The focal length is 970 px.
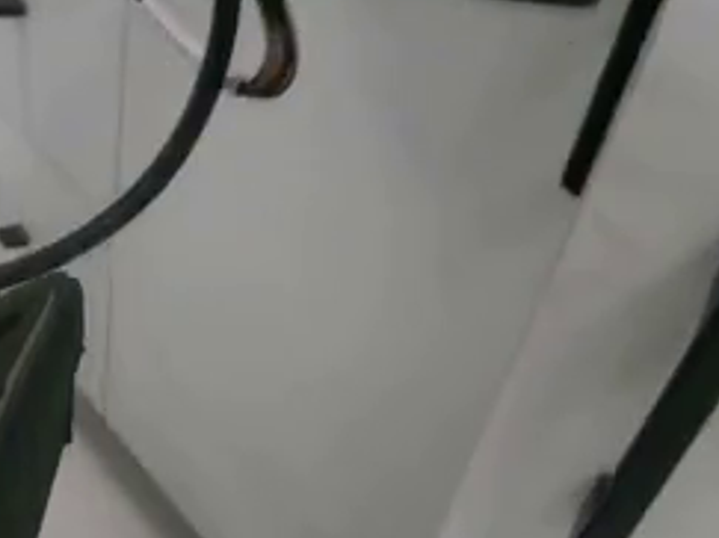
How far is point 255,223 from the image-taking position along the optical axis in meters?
0.602

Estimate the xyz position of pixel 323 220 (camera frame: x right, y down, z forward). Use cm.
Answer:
(-1.9, -2.7, 54.9)

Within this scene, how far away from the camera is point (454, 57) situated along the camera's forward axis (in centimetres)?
44.5

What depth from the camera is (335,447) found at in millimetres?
609

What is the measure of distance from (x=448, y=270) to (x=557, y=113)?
10.7cm

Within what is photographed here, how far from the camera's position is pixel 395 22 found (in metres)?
0.466

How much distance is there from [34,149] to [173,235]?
21.5 centimetres

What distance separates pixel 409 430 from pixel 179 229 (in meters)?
0.232

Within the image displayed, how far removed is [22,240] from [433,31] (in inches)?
22.35

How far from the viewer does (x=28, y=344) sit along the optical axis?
0.354 ft

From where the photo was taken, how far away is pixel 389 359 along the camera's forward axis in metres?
0.541

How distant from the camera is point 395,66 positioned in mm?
474

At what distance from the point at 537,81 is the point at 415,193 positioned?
3.80 inches

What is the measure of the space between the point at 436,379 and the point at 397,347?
31 millimetres

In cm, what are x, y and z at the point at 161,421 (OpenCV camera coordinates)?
(-16.0, 12.4, 78.6)

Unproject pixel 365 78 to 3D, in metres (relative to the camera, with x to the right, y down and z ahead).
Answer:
(0.004, -0.095, 0.492)

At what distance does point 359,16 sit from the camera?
19.05 inches

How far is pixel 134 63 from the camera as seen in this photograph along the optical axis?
2.160 feet
